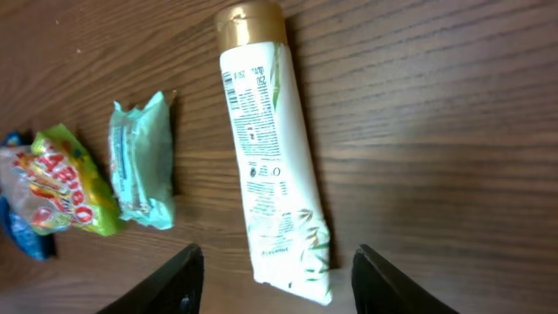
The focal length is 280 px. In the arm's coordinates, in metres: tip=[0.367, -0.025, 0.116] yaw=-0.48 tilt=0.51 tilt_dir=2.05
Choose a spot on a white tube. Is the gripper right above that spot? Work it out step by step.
White tube: at (285, 222)
Where the gripper would land: (348, 182)
Gap right in the picture ≈ -0.039 m
Gap up in the picture ≈ -0.028 m
Picture right, in the arm's axes = (cos(yaw), sin(yaw)) = (cos(-0.48), sin(-0.48)) = (0.887, -0.462)
Picture up, in the arm's axes = (-sin(yaw), cos(yaw)) = (0.462, 0.887)
Move = gap right * picture right + gap up * picture up = -0.039 * (0.887, -0.462) + (-0.028) * (0.462, 0.887) = (-0.048, -0.007) m
Goal = tip + move = (0.367, -0.025) + (-0.048, -0.007) = (0.319, -0.032) m
Length of the move = sqrt((-0.048)^2 + (-0.007)^2) = 0.049 m
Lined up (within 0.02 m)? 0.049 >= 0.02, so no
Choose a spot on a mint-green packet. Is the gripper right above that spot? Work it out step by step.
Mint-green packet: at (140, 138)
Where the gripper would land: (348, 182)
Gap right in the picture ≈ -0.167 m
Gap up in the picture ≈ 0.028 m
Picture right, in the arm's axes = (cos(yaw), sin(yaw)) = (cos(-0.48), sin(-0.48)) = (0.887, -0.462)
Picture up, in the arm's axes = (-sin(yaw), cos(yaw)) = (0.462, 0.887)
Move = gap right * picture right + gap up * picture up = -0.167 * (0.887, -0.462) + 0.028 * (0.462, 0.887) = (-0.135, 0.102) m
Goal = tip + move = (0.367, -0.025) + (-0.135, 0.102) = (0.232, 0.077) m
Length of the move = sqrt((-0.135)^2 + 0.102^2) = 0.169 m
Lined up (within 0.02 m)? 0.169 >= 0.02, so no
